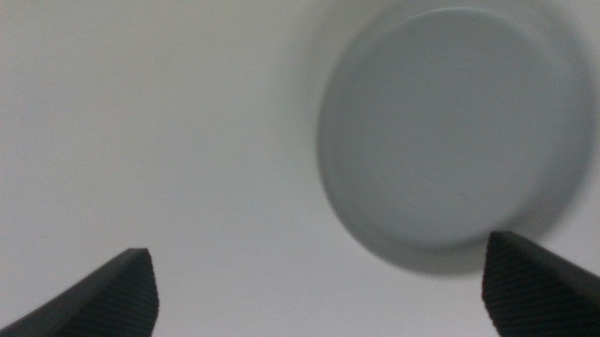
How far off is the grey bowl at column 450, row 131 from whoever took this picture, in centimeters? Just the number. 29.5
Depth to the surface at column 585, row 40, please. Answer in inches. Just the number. 11.8
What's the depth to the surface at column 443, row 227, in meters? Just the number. 0.298
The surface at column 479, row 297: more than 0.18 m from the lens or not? yes
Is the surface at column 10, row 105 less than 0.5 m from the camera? yes
